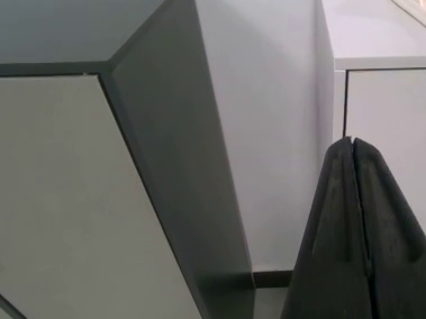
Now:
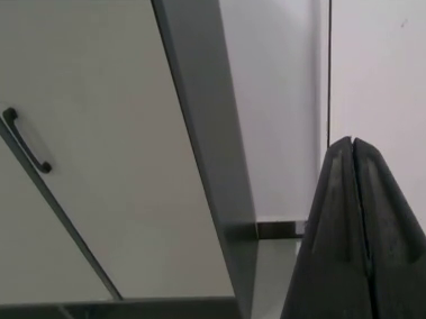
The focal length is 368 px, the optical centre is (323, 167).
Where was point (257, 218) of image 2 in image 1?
[254, 267]
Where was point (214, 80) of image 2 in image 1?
[198, 141]
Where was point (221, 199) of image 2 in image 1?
[210, 279]
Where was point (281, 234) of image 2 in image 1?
[281, 283]
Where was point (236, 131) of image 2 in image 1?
[228, 185]
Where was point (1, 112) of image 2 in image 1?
out of view
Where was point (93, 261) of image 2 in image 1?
out of view
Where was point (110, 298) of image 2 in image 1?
out of view
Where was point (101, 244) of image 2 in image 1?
out of view
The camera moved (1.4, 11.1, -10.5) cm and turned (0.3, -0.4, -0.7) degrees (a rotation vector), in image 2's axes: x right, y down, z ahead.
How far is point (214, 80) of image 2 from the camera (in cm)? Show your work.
Same point in image 1: (198, 141)
Lens distortion: small
With the camera's turn undone = (198, 141) rotated by (-0.3, 0.4, 0.7) degrees = (201, 141)
Disparity in y = 141 - 80 = 61 px
Pixels from centre = 141 - 167 = -26 px
Depth = (focal length * move down - pixels from centre * move ahead) / disparity = (368 * 11.1 - (-26) * (-10.5)) / 61 = (4084.8 - 273) / 61 = 3811.8 / 61 = 62.5 cm
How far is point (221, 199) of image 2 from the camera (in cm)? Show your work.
Same point in image 1: (210, 279)
Lens distortion: small
With the camera's turn undone = (210, 279) rotated by (-0.3, 0.4, 0.7) degrees = (211, 279)
Disparity in y = 279 - 199 = 80 px
Pixels from centre = 279 - 167 = 112 px
Depth = (focal length * move down - pixels from centre * move ahead) / disparity = (368 * 11.1 - 112 * (-10.5)) / 80 = (4084.8 - (-1176)) / 80 = 5260.8 / 80 = 65.8 cm
